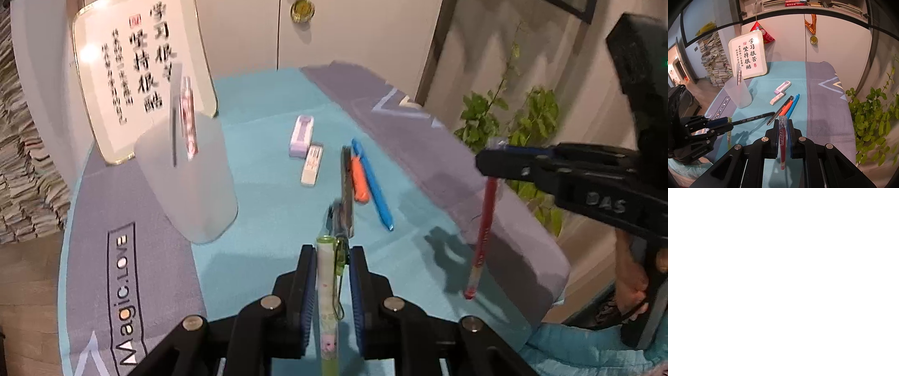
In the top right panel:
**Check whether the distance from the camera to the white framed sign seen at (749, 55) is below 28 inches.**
yes

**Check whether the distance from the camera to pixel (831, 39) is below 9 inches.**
no

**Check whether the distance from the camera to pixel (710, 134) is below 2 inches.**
no

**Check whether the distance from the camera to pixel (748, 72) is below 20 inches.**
yes

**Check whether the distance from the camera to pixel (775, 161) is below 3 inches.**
no

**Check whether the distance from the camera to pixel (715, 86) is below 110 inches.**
yes

